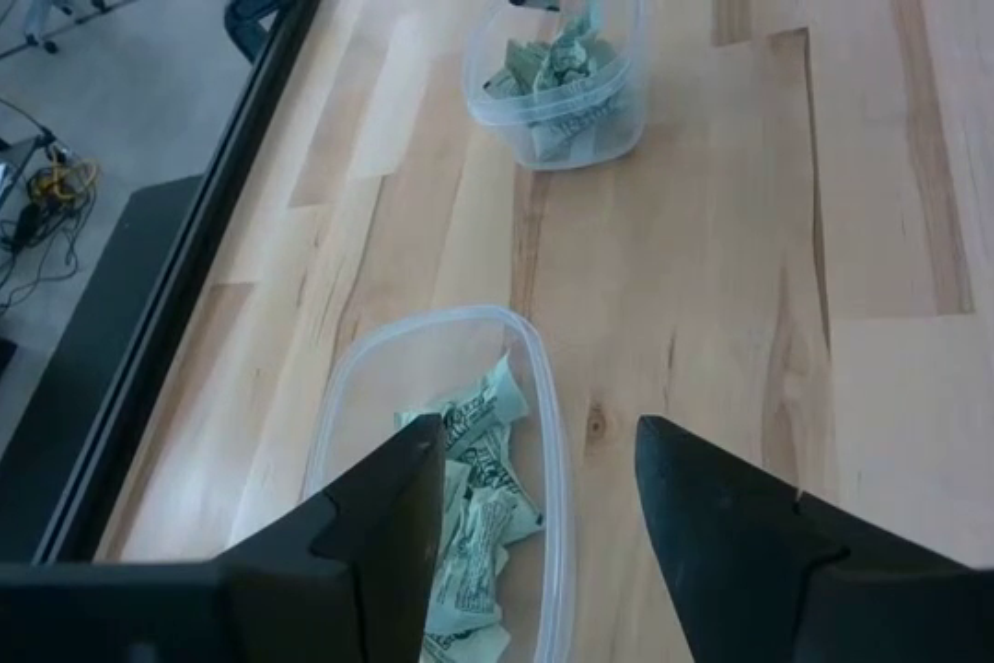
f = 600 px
Query: After a forward step of 5.5 inches, would the gripper's fingertips sit beyond the green packet near 488,406? (yes/no)
Result: yes
Query: Suppose the gripper extends 10 inches forward. Do the fingertips end up short of the point level with the wider bin near 435,350? (yes/no)
Result: no
Query: Moving right, would the green packet near 488,406 be retreating from the gripper? (yes/no)
Result: no
Query: To line up with the wider bin near 435,350, does the gripper go right or left?
Result: left
